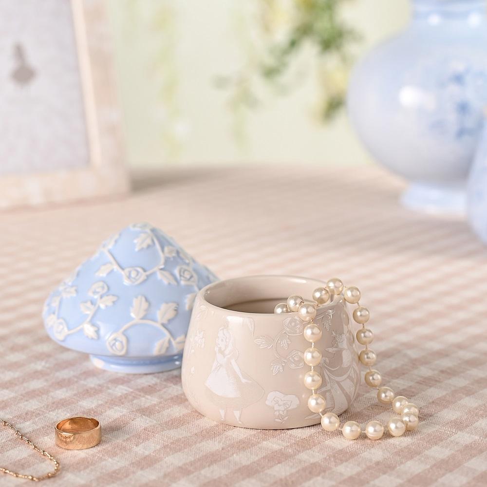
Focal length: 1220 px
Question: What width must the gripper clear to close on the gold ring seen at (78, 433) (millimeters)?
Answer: 21 mm

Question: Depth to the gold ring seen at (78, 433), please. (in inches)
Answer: 22.0 in

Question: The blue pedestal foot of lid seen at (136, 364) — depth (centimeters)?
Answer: 65.0 cm

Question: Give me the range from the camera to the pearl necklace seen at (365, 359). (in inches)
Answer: 24.1 in

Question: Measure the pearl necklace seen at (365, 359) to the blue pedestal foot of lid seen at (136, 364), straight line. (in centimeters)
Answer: 12.5 cm

